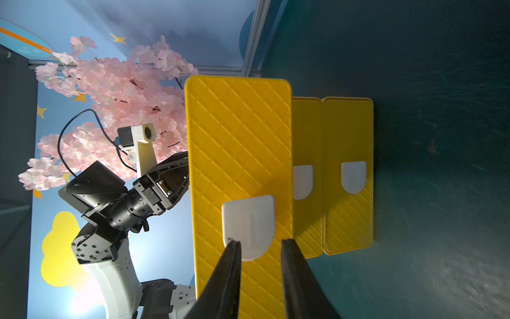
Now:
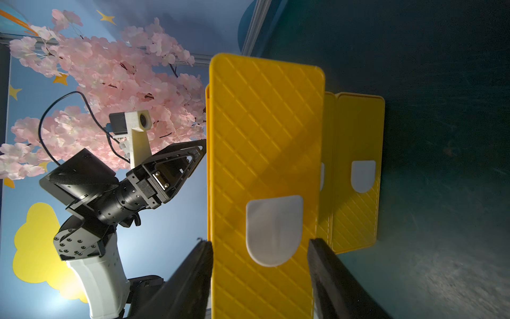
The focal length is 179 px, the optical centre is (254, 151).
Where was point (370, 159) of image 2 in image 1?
[360, 160]
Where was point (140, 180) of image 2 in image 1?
[145, 188]
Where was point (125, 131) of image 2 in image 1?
[132, 144]
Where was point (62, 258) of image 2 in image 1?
[79, 262]
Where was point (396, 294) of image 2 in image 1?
[394, 295]
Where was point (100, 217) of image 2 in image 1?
[111, 223]
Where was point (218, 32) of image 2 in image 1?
[220, 44]
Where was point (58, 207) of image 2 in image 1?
[77, 215]
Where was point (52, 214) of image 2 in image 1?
[74, 222]
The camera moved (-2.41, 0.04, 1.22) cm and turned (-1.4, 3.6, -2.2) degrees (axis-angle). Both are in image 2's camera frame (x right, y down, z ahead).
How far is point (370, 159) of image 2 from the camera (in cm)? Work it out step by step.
Same point in image 1: (360, 160)
Lens distortion: small
With the camera's turn undone = (360, 160) rotated by (1.4, -3.6, 2.2) degrees = (345, 159)
Parallax in x = 345 − 370 = -25 px
Pixels from centre = 345 − 254 = 91 px
Depth = (focal length × move right − pixels from centre × move ahead) / parallax = (179 × (-2.41) − 91 × 1.22) / (-25) = (-431.39 − 111.02) / (-25) = -542.41 / (-25) = 21.7 cm
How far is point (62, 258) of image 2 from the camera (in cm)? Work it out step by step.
Same point in image 1: (79, 262)
Lens distortion: small, but non-square pixels can throw off triangulation
Depth by eye ≈ 31.7 cm
